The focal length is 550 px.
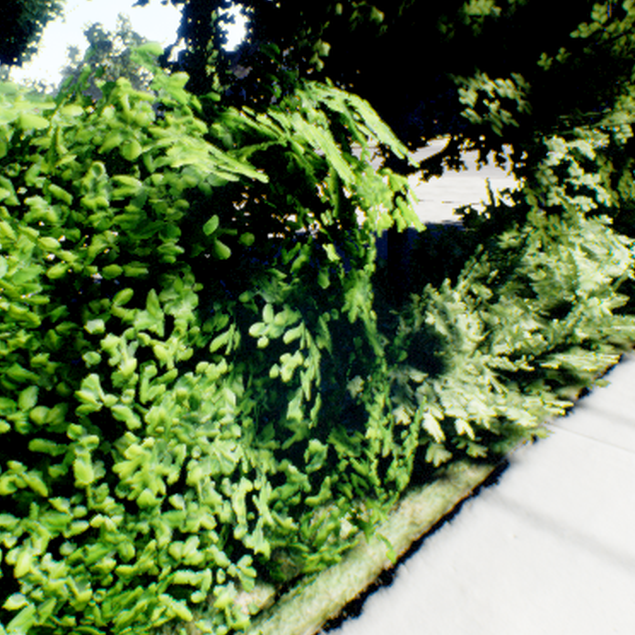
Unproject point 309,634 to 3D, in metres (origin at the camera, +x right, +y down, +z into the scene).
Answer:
(-0.06, 1.27, 2.47)

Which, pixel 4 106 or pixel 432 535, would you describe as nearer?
pixel 4 106

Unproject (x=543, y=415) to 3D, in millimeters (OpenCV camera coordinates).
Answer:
(1409, 588, 3971)

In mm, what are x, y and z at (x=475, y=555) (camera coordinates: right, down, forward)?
(687, 1064, 2879)

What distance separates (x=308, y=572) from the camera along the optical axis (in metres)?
2.51

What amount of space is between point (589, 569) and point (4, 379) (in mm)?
2599

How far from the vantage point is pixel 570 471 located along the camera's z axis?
11.3 ft

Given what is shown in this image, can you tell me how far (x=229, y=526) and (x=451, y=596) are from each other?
983mm

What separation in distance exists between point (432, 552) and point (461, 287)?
170cm

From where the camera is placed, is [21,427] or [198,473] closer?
[21,427]

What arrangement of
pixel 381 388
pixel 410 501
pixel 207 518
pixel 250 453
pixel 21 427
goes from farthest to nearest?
pixel 410 501 > pixel 381 388 > pixel 250 453 > pixel 207 518 > pixel 21 427

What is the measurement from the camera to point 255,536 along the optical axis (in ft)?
6.72

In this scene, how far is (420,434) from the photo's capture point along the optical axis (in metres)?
3.43

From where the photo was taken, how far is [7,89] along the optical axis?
1177 mm

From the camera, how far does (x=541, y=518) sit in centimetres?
312

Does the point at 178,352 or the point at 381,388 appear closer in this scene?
the point at 178,352

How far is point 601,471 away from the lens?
3453mm

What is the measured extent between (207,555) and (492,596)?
1219 millimetres

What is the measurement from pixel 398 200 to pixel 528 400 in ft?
7.02

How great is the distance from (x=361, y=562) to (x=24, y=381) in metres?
1.88

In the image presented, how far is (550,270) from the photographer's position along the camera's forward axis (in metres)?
4.68

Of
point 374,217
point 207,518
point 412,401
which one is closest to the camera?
point 207,518

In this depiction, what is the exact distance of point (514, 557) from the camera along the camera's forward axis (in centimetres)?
288
